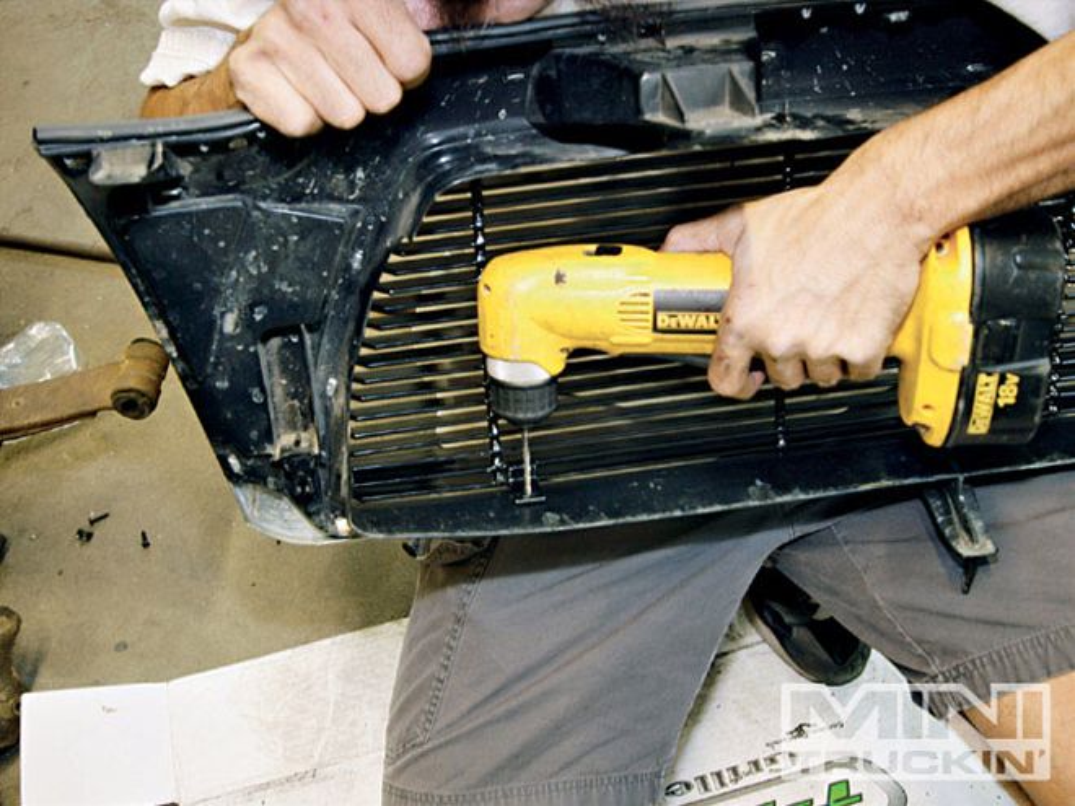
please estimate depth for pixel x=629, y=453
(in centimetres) 112.7
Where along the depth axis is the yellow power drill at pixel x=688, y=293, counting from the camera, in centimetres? 103.9
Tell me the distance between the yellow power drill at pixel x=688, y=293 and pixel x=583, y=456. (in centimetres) 14.7
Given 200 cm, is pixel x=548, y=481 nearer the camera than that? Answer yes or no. Yes
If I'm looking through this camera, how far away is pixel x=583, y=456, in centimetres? 112.5
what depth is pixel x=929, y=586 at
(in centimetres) 115.8
